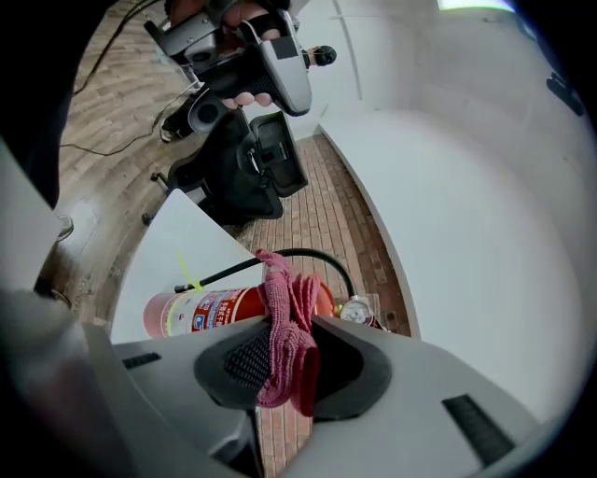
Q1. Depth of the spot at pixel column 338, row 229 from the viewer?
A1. It's 81.9 cm away.

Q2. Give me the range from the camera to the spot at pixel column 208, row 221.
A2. About 49.3 cm.

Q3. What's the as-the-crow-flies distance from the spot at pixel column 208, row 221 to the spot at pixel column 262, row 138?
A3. Looks like 37.2 cm.

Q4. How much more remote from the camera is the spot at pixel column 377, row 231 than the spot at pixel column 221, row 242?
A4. The gap is 17.5 cm.

